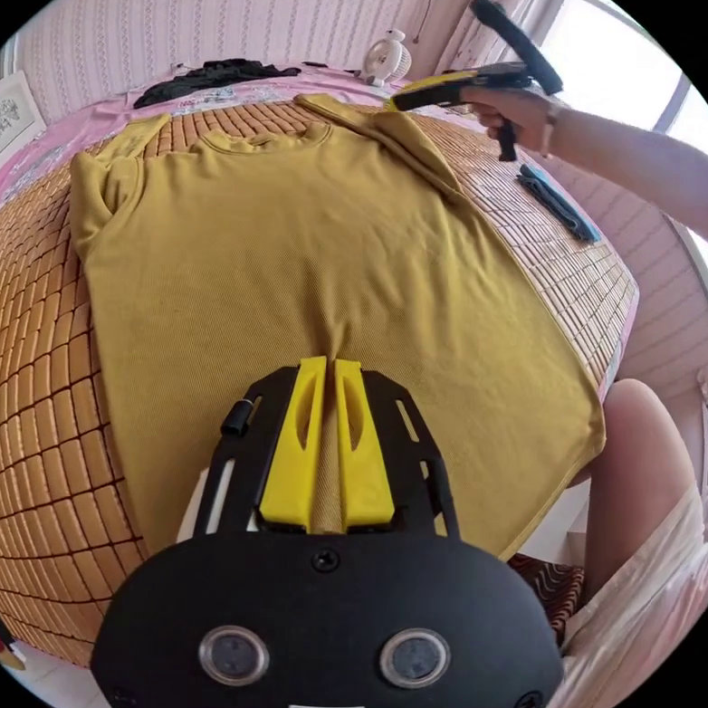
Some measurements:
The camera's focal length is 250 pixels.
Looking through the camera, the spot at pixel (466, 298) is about 9.3 inches away.
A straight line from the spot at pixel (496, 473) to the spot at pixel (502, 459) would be 0.5 inches long.
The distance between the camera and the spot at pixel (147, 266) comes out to 6.6 inches.
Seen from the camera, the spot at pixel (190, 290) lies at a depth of 6.6 inches.
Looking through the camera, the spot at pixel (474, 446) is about 7.0 inches away.
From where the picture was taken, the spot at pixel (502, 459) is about 7.0 inches away.
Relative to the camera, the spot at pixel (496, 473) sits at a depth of 6.8 inches.
